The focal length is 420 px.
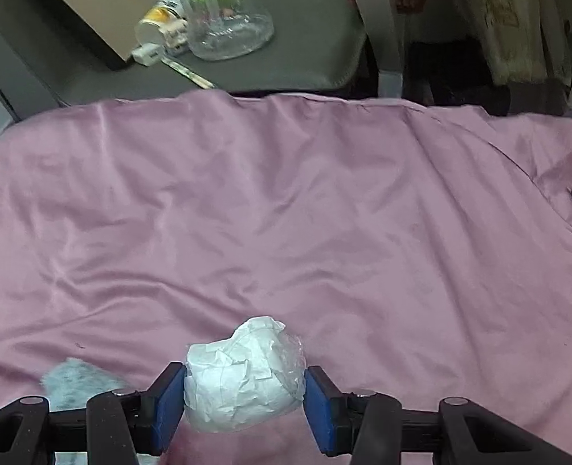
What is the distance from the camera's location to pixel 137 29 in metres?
0.59

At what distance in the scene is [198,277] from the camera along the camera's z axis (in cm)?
28.9

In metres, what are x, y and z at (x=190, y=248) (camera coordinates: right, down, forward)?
(-0.069, 0.011, 0.306)

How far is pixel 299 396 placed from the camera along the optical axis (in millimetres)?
121

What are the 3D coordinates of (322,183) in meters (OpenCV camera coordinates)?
(0.026, -0.035, 0.300)

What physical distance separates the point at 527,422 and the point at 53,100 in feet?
2.23

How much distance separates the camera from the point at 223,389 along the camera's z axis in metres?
0.12

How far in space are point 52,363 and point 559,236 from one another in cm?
37.1

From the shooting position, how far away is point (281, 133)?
0.35 meters

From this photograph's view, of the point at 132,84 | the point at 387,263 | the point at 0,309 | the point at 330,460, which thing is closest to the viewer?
the point at 330,460

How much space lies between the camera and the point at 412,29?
0.71m

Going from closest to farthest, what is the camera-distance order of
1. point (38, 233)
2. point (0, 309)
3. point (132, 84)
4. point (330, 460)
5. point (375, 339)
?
1. point (330, 460)
2. point (375, 339)
3. point (0, 309)
4. point (38, 233)
5. point (132, 84)

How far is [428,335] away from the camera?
22.5 cm

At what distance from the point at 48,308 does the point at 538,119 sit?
0.44 meters

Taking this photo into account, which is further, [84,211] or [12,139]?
[12,139]

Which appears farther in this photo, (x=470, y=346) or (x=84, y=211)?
(x=84, y=211)

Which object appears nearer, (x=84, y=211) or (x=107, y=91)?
(x=84, y=211)

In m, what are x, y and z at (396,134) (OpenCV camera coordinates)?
(0.084, -0.074, 0.309)

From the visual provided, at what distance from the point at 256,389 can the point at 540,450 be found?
8.2 centimetres

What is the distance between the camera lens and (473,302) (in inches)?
9.14

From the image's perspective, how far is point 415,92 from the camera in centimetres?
66.3

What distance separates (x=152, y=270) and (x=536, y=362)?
10.40 inches

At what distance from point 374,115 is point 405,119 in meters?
0.03
